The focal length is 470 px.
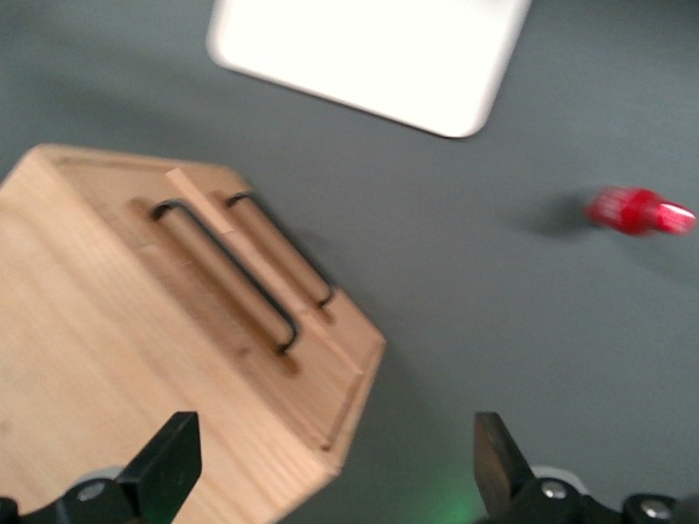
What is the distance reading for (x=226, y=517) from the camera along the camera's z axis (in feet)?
1.18

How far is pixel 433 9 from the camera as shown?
58.7cm

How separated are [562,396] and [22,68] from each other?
3.022 feet

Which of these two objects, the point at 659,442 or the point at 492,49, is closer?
the point at 492,49

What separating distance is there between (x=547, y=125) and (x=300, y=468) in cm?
50.1

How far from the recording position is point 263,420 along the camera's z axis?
0.34 m

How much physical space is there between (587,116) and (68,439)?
0.65 m

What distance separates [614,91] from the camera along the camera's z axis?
567 mm

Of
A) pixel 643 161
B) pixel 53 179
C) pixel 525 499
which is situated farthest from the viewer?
pixel 643 161

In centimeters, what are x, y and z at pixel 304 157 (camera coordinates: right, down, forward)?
(-6.3, -14.5, 65.0)

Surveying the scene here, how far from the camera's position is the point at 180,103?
2.191 ft

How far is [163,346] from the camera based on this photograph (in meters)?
0.35

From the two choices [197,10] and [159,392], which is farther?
[197,10]

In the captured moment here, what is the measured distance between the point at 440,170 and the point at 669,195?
11.38 inches

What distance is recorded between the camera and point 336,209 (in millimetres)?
653

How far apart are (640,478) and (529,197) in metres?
0.43

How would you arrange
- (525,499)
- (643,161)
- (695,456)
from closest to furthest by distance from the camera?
1. (525,499)
2. (643,161)
3. (695,456)

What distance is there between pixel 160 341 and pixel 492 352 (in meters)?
0.46

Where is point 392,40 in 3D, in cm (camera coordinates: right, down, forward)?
(5.6, -28.8, 60.2)

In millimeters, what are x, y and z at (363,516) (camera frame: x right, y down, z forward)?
(22, 396, 722)

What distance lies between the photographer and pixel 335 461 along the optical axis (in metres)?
0.35

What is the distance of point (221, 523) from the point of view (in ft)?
1.19
